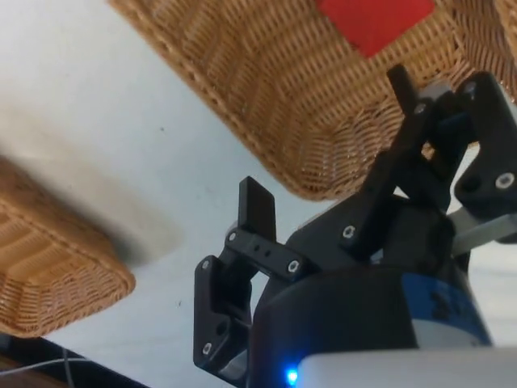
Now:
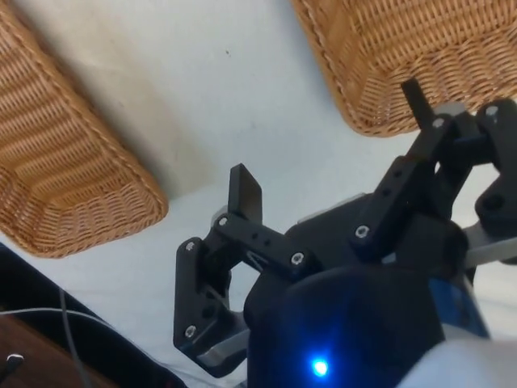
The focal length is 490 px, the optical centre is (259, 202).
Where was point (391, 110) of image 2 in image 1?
[337, 171]
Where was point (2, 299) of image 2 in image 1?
[17, 356]
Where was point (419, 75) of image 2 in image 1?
[363, 130]
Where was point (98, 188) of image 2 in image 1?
[67, 265]
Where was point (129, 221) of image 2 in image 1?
[101, 297]
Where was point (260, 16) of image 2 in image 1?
[185, 93]
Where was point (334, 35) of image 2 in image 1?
[256, 111]
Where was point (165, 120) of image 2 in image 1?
[118, 195]
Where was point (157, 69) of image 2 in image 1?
[97, 152]
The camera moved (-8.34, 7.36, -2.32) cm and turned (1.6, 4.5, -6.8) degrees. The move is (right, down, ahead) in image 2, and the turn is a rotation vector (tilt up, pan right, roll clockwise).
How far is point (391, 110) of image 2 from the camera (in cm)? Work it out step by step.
In image 1: (337, 171)
Lens distortion: small
Corrected for the turn = (337, 171) rotated by (-1.6, -4.5, 6.8) degrees = (300, 192)
Disparity in x = 300 - 391 = -91 px
Pixels from centre = 300 - 259 = 41 px
Depth = (focal length * move right - pixels from centre * move ahead) / disparity = (490 * (-8.34) - 41 * (-2.32)) / (-91) = (-4086.6 - (-95.12)) / (-91) = -3991.48 / (-91) = 43.9 cm
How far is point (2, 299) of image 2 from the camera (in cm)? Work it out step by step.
In image 1: (17, 356)
Lens distortion: small
Corrected for the turn = (17, 356) rotated by (-1.6, -4.5, 6.8) degrees = (-54, 345)
Disparity in x = -54 - 2 = -56 px
Pixels from centre = -54 - 259 = -313 px
Depth = (focal length * move right - pixels from centre * move ahead) / disparity = (490 * (-8.34) - (-313) * (-2.32)) / (-56) = (-4086.6 - 726.16) / (-56) = -4812.76 / (-56) = 85.9 cm
